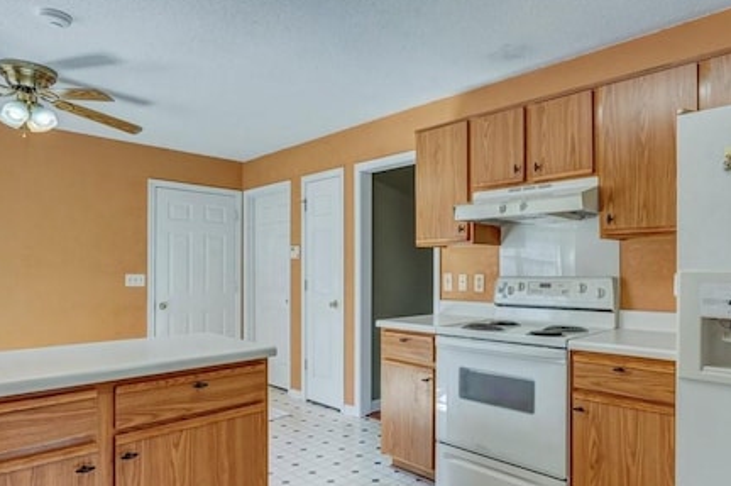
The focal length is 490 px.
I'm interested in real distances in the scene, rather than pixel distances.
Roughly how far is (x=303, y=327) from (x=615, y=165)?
10.7ft

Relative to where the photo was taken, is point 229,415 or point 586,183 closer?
point 229,415

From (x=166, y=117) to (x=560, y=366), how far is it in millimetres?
3523

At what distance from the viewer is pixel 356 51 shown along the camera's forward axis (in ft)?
9.05

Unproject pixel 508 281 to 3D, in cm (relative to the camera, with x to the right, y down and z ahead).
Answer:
(90, 24, 295)

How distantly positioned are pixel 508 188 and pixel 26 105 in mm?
2652

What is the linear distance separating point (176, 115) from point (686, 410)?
392 cm

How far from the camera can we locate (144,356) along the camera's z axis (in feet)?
6.25

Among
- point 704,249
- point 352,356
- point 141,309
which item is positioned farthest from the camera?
point 141,309

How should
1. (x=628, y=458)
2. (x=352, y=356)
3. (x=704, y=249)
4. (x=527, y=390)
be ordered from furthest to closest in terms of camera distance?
(x=352, y=356)
(x=527, y=390)
(x=628, y=458)
(x=704, y=249)

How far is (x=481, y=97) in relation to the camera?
3227 millimetres

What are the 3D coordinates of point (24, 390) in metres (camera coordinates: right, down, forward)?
(-0.99, 0.44, 1.56)

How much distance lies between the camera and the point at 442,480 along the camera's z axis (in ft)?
8.46

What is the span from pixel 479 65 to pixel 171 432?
96.4 inches

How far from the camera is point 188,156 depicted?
5.26 meters

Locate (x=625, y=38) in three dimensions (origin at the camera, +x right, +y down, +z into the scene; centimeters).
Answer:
(136, -107, 245)

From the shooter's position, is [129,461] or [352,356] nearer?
[129,461]

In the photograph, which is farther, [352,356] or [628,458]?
[352,356]

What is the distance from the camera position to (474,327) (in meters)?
2.61

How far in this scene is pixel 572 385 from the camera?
206cm

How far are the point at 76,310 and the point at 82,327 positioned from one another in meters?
0.16

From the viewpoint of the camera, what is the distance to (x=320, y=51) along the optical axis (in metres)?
2.78

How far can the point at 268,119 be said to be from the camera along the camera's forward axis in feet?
13.4
